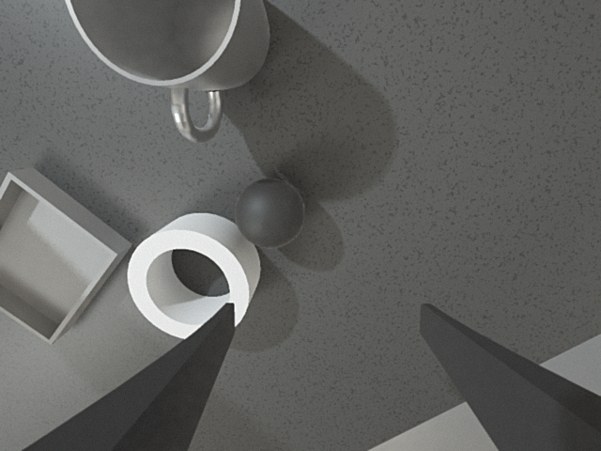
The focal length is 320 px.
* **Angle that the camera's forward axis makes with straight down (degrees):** 20
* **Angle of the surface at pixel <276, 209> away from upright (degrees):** 60
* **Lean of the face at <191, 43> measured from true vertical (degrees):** 90
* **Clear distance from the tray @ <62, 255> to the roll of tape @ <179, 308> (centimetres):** 2.4
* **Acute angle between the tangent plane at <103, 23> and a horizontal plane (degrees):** 89
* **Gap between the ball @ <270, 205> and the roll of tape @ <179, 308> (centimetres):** 1.3
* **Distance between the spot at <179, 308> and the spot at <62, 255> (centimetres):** 14.2
